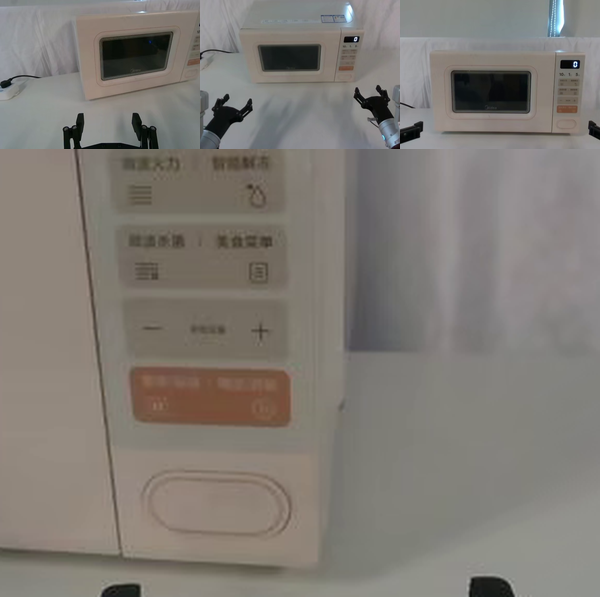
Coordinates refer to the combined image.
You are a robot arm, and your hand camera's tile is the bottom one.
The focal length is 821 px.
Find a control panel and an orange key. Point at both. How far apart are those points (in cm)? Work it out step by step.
Control panel: at (200, 247), depth: about 27.6 cm
Orange key: at (208, 398), depth: about 29.7 cm
Offset in the image plane: about 5.3 cm
Depth offset = 29.7 - 27.6 = 2.1 cm
Total distance = sqrt(offset in the image plane^2 + depth offset^2) = sqrt(5.3^2 + 2.1^2) = 5.7 cm
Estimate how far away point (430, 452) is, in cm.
42.7
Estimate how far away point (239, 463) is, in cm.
30.7
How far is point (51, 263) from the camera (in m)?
0.286
